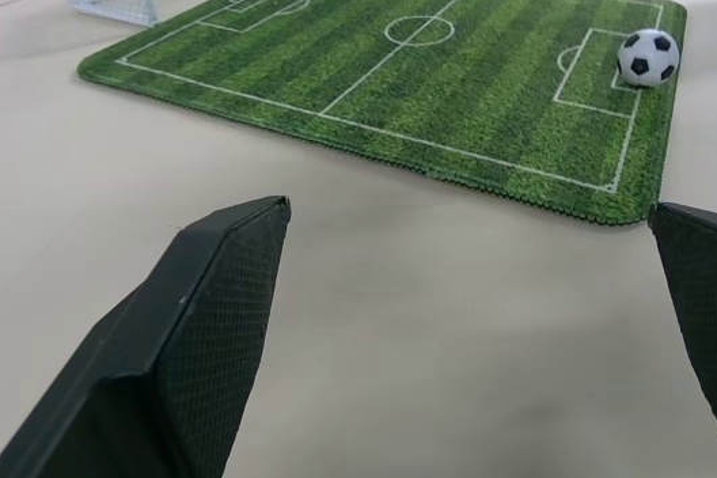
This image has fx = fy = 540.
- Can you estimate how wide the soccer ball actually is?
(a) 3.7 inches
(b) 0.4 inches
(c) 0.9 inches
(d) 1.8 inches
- c
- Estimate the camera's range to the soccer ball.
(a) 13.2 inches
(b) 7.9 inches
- b
